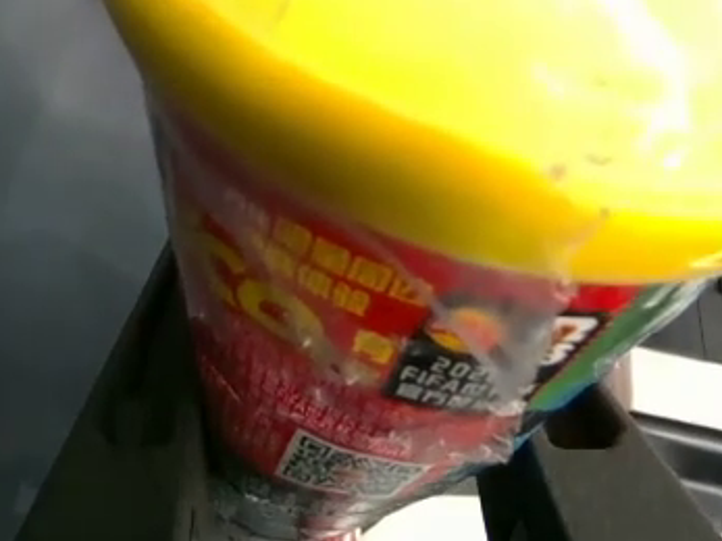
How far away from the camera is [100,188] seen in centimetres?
25.8

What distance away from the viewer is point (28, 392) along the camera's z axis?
213 millimetres

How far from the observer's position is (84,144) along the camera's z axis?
0.27 metres

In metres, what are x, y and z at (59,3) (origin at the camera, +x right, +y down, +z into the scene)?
(-0.142, -0.126, 0.307)

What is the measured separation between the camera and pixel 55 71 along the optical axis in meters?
0.28

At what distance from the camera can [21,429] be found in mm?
207

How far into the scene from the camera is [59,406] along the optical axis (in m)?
0.21

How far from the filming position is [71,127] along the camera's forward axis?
270 millimetres

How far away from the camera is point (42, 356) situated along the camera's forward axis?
0.718ft

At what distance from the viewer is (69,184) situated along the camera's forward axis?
0.838 ft
